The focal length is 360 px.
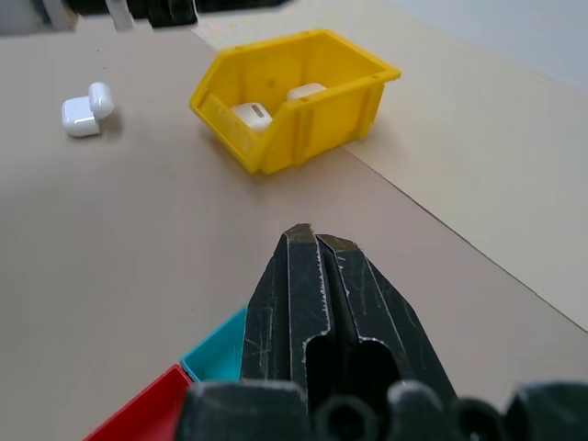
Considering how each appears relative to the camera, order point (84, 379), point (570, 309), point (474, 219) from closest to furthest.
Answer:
point (84, 379), point (570, 309), point (474, 219)

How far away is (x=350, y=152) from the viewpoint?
0.37m

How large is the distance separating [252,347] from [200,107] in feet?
1.08

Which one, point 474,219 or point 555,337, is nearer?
point 555,337

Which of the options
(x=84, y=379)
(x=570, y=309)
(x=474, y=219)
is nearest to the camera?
(x=84, y=379)

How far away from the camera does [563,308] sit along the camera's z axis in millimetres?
267

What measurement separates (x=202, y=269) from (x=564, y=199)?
356 mm

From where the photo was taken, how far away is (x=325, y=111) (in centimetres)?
31.7

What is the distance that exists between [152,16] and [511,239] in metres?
0.33

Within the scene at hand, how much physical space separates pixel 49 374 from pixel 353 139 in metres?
0.32

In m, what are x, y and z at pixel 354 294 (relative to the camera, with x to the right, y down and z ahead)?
(0.012, 0.014, 0.065)

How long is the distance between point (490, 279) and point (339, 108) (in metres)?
0.19

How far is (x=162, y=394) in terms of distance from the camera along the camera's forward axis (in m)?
0.19

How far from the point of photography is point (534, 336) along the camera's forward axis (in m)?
0.25

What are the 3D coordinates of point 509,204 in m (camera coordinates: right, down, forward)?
(0.214, -0.015, 0.345)

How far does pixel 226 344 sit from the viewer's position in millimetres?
217

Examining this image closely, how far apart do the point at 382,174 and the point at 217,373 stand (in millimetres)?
239

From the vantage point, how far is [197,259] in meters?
0.27

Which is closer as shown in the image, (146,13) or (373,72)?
(146,13)

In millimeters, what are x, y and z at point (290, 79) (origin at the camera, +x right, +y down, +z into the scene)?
(3, -156, 399)

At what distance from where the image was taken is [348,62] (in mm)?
376

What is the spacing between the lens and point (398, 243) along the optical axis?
0.983 ft
